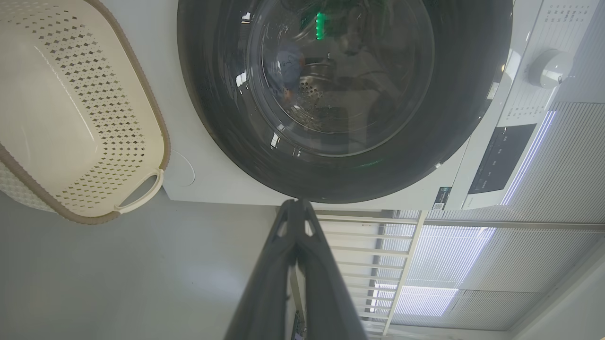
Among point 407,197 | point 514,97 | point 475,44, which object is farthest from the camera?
point 407,197

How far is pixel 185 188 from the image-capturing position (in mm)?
554

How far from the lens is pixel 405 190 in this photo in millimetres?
468

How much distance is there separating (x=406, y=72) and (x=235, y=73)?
0.883 ft

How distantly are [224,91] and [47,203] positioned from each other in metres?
0.262

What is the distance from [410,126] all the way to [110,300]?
0.649m

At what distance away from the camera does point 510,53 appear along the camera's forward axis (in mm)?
313

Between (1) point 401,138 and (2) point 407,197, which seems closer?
(1) point 401,138

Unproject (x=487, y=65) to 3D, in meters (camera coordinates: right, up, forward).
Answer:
(0.241, 0.130, 0.289)

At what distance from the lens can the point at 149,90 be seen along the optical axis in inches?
15.35

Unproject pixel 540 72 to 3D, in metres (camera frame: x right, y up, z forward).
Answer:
(0.352, 0.138, 0.320)

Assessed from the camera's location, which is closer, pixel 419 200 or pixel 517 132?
pixel 517 132

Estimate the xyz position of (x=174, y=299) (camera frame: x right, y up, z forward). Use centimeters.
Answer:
(-35.0, -36.8, 61.6)

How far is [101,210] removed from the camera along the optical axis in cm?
33.0

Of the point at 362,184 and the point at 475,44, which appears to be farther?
the point at 362,184

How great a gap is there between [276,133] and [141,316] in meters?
0.517

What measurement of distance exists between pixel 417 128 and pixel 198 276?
29.97 inches

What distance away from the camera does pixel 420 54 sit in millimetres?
337

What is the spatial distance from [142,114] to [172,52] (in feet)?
0.412

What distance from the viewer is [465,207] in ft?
1.567

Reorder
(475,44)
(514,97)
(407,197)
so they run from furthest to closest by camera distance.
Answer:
(407,197), (514,97), (475,44)

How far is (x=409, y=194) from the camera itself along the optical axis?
1.556ft

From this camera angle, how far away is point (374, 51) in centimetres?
36.5
